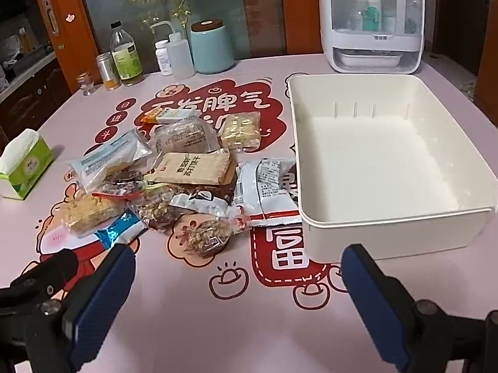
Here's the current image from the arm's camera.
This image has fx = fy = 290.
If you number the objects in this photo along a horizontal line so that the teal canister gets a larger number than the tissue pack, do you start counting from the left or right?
left
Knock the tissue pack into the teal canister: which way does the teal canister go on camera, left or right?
right
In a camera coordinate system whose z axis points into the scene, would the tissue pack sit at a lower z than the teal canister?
yes
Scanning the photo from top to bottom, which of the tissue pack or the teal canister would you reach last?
the tissue pack
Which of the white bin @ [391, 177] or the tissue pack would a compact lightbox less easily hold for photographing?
the white bin
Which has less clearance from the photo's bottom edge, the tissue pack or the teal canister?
the tissue pack
